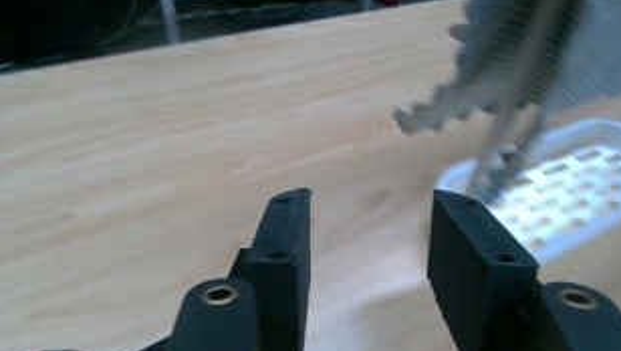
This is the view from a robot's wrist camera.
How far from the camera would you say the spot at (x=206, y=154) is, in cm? 28.1 cm
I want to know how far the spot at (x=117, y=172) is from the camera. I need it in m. 0.265 m
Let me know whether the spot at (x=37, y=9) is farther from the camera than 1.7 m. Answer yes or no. no
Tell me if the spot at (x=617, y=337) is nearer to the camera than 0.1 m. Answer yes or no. yes
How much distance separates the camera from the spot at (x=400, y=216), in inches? 9.6 in
